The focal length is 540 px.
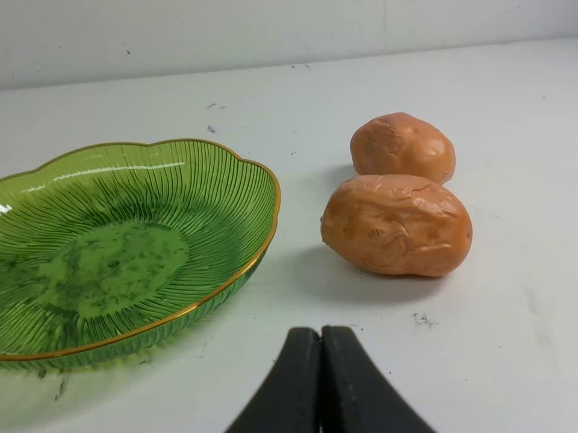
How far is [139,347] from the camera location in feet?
0.99

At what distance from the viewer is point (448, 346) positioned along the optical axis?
312 millimetres

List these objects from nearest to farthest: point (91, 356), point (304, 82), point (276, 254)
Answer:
point (91, 356) → point (276, 254) → point (304, 82)

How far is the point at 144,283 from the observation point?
36.8 cm

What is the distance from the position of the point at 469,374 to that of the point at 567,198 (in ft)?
0.65

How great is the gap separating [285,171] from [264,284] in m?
0.15

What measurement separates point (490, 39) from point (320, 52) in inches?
8.88

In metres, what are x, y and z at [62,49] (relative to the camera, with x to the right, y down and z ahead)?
(-0.277, -0.205, 0.685)

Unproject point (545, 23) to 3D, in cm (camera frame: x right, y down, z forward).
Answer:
(33.5, -25.2, 71.2)

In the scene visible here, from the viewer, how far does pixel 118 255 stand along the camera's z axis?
0.39 meters

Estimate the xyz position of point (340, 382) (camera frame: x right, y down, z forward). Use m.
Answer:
(0.009, 0.027, 0.090)

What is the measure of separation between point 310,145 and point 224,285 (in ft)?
0.81

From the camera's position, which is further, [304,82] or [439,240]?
[304,82]

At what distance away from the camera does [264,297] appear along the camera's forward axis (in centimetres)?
35.8

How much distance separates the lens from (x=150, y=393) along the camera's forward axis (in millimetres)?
303

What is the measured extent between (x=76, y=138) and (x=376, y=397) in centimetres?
55.2

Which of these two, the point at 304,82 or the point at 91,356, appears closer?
the point at 91,356

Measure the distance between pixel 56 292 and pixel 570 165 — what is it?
0.41m

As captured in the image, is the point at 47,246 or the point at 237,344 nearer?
the point at 237,344

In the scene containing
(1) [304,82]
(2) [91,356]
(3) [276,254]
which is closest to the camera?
(2) [91,356]

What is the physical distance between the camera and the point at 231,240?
0.38 metres

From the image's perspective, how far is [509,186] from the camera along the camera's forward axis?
0.44 meters

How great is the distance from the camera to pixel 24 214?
40.9cm
